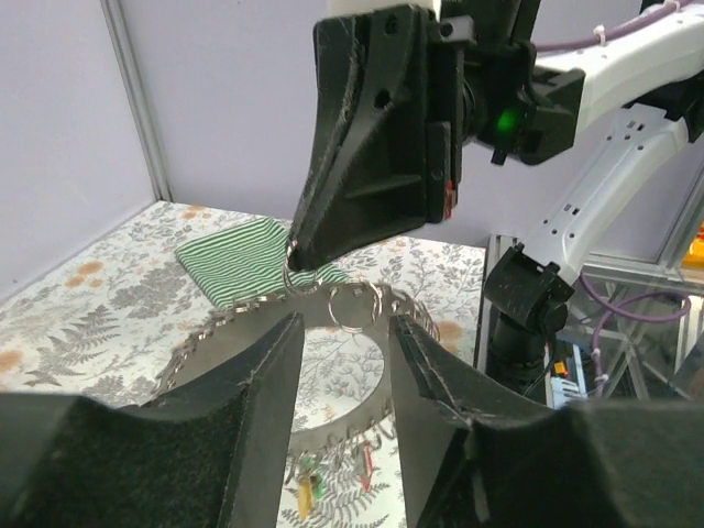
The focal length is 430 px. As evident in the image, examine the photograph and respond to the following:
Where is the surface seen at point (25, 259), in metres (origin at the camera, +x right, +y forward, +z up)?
(-0.550, 0.707, 0.018)

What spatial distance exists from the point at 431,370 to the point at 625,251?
81.1 centimetres

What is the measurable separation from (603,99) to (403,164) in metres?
0.231

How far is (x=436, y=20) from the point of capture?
0.195m

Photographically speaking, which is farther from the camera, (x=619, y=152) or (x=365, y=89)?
(x=619, y=152)

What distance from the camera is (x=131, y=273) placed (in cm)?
71.8

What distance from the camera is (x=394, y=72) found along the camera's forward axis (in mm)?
182

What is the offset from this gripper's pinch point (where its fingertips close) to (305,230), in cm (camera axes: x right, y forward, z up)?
(-1.6, 2.1, 3.4)

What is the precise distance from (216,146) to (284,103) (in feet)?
0.626

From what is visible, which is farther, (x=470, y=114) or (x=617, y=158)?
(x=617, y=158)

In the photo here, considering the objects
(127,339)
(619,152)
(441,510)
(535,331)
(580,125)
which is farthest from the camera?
(127,339)

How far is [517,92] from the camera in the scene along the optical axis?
0.917ft

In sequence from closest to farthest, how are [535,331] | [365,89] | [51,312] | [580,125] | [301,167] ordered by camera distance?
[365,89] < [580,125] < [535,331] < [51,312] < [301,167]

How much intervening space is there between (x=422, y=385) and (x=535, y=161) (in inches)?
10.84

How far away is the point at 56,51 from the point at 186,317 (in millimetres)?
503

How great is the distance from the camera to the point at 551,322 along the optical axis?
1.530 feet

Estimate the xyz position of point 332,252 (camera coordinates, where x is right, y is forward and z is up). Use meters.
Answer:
(-0.009, 0.179, 0.007)

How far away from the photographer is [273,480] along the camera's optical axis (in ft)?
0.356

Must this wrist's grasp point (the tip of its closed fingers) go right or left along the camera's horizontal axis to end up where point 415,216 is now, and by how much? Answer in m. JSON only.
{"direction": "right", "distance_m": 0.034}

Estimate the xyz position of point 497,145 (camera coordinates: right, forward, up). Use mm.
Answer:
(103, 306, 89)

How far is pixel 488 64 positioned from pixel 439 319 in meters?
0.406

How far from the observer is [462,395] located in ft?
0.257

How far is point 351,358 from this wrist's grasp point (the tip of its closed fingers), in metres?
0.422

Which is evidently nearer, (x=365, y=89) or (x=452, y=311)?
(x=365, y=89)

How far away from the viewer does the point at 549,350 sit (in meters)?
0.567

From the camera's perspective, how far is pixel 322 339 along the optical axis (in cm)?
59.0

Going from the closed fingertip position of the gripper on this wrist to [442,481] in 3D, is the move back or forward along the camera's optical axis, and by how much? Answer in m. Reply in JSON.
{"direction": "back", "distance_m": 0.072}
